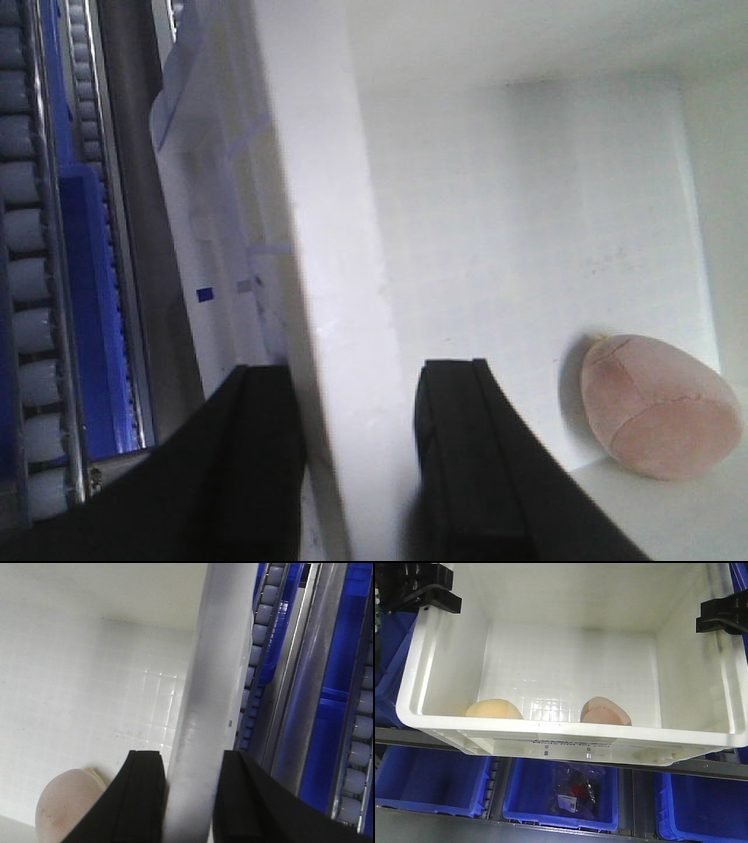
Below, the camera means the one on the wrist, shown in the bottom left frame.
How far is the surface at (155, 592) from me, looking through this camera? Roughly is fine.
8 inches
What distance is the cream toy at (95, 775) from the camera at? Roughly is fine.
12 inches
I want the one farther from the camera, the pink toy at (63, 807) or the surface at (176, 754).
the pink toy at (63, 807)
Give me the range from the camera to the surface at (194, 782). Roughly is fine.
4 inches
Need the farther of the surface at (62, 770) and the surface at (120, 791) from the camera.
the surface at (62, 770)
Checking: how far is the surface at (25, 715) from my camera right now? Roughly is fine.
14 inches
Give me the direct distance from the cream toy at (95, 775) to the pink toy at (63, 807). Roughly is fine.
2 inches
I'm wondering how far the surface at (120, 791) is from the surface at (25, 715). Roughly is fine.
12 inches
